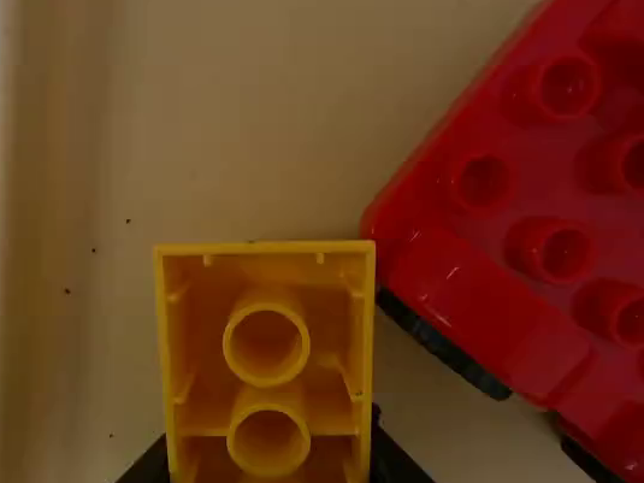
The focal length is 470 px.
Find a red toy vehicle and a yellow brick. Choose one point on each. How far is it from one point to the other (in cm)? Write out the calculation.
Red toy vehicle: at (513, 229), depth: about 6.9 cm
Yellow brick: at (269, 278), depth: about 7.9 cm
Offset across the image: about 3.7 cm
Depth offset = 7.9 - 6.9 = 1.0 cm
Distance = sqrt(offset across the image^2 + depth offset^2) = sqrt(3.7^2 + 1.0^2) = 3.8 cm
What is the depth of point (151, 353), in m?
0.096
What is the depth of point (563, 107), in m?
0.066
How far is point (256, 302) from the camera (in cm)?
7.3
